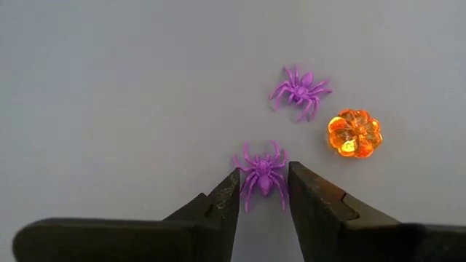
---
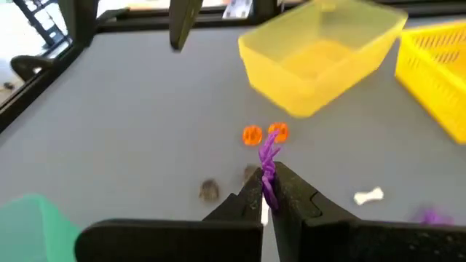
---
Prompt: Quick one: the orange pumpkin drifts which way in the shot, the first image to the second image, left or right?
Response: Left.

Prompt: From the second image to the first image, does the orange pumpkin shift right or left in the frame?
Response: Right.

